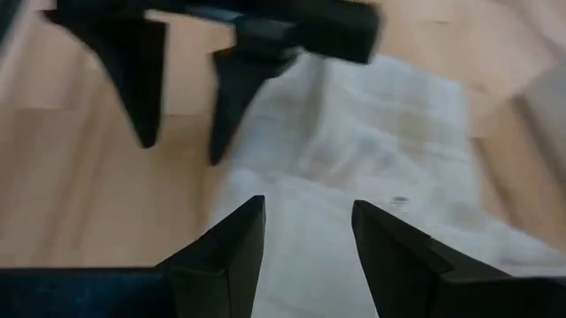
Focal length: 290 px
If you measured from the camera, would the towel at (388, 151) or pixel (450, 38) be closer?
the towel at (388, 151)
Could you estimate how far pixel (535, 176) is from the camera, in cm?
24.0 cm
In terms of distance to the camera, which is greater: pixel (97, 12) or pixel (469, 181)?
pixel (469, 181)
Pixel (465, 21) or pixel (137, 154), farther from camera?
pixel (465, 21)
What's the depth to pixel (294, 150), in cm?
20.8 cm
